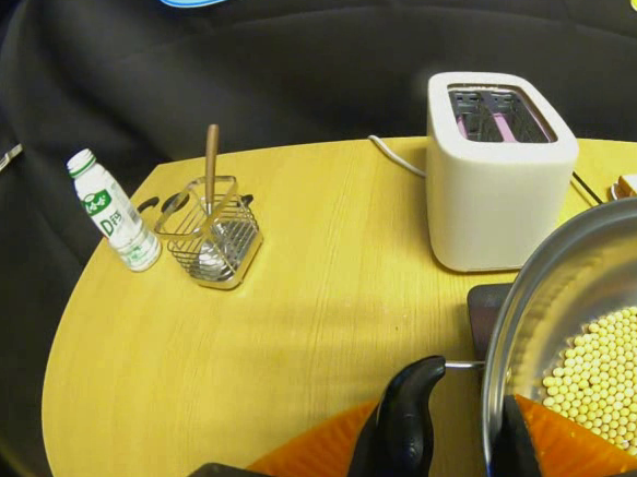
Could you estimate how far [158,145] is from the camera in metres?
0.740

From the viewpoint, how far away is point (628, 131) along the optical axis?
535 mm

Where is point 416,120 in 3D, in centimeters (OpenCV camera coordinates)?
(18.1, -26.9, 65.3)

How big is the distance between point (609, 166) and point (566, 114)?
25.5 cm

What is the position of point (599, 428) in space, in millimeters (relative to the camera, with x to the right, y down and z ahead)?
(138, 123, 120)

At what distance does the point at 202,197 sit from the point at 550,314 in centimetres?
39.6

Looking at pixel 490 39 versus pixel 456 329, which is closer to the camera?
pixel 456 329

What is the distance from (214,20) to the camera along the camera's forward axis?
0.530m

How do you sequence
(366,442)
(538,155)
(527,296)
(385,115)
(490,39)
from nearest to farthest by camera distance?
(366,442)
(527,296)
(538,155)
(490,39)
(385,115)

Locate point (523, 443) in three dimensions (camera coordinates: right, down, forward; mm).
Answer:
(57, 75, 79)

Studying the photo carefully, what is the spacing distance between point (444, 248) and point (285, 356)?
0.662ft

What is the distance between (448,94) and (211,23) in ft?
1.682

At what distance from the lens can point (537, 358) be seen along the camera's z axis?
0.498 ft

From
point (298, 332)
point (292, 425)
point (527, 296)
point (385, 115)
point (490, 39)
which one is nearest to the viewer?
point (527, 296)

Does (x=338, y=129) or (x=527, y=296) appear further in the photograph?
(x=338, y=129)

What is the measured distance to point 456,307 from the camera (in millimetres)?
326

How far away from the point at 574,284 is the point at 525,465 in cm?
13.0

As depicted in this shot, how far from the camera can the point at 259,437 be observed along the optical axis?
282 millimetres

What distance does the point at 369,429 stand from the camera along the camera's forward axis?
0.112 metres

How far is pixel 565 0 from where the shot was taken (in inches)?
14.80

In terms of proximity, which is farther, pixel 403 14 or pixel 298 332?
pixel 403 14

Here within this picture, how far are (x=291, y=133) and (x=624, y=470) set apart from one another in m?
0.762

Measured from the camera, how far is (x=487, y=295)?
0.865 feet
